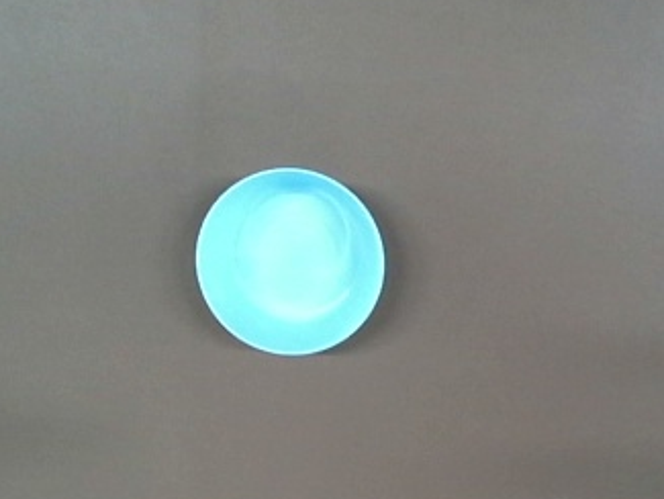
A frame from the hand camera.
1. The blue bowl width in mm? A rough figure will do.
121 mm
